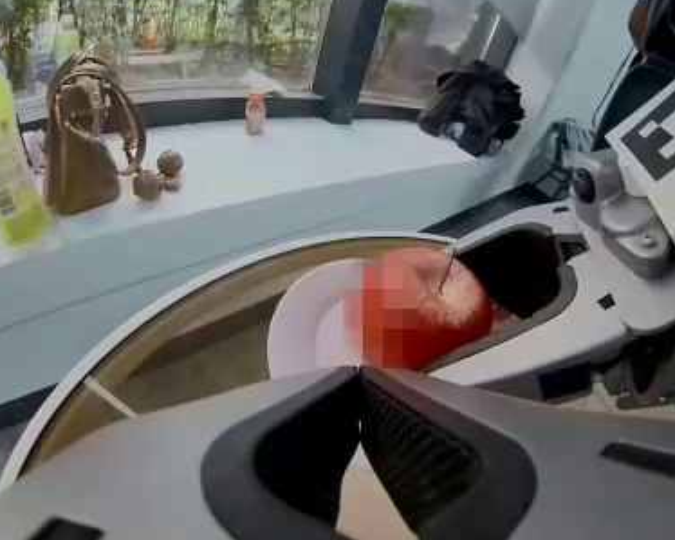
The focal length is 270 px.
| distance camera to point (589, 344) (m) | 0.08 |
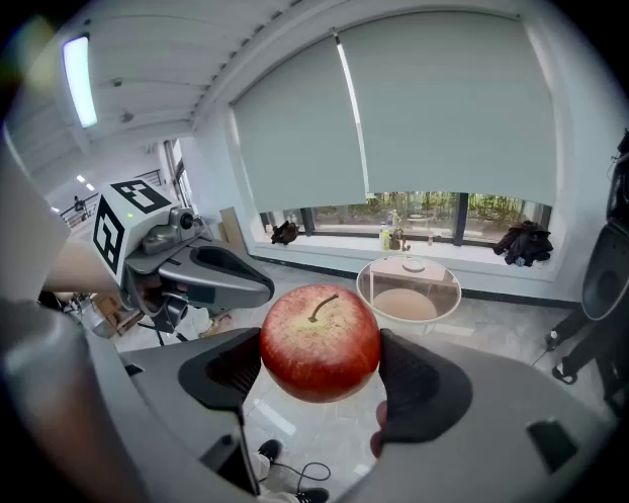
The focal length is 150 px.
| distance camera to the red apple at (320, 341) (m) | 0.07 |
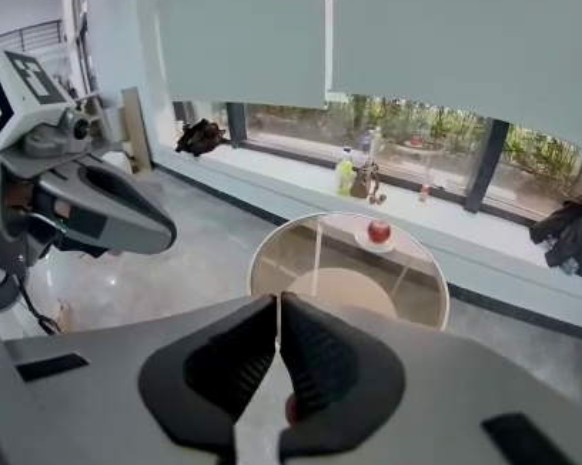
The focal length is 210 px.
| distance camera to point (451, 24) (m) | 0.53 |
